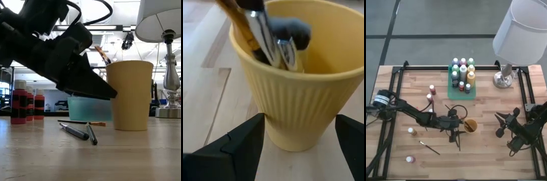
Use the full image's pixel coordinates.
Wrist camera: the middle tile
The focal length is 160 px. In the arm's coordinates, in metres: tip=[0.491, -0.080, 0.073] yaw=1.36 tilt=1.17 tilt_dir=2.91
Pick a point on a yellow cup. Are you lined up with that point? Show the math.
Yellow cup: pixel (307, 75)
Where the gripper would land if lowered vertically: (297, 137)
Offset right in the picture ≈ -0.004 m
Offset up in the picture ≈ -0.015 m (as if seen from straight overhead; perspective puts the point's pixel above the landing spot)
Picture right, in the arm's axes = (cos(yaw), sin(yaw)) = (cos(1.36), sin(1.36)) = (0.209, 0.978)
Picture up, in the arm's axes = (-sin(yaw), cos(yaw)) = (-0.978, 0.209)
Move = offset right · picture right + offset up · picture up = -0.004 · (0.209, 0.978) + (-0.015) · (-0.978, 0.209) = (0.014, -0.007) m
New position = tip + move = (0.491, -0.080) + (0.014, -0.007) = (0.505, -0.087) m
Distance to move = √(0.014² + (-0.007)²) = 0.016 m
Lined up (within 0.02 m)? 0.016 < 0.02, so yes
